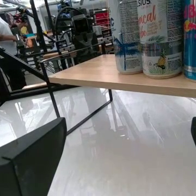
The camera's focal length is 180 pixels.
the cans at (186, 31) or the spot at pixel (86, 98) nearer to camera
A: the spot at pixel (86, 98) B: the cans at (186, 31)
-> B
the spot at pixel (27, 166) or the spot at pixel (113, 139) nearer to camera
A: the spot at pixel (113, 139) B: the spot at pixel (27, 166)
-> B
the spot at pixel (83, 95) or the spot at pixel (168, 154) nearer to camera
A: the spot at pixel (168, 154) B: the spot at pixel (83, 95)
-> A
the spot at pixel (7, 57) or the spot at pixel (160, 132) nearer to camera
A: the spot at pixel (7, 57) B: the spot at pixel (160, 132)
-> B
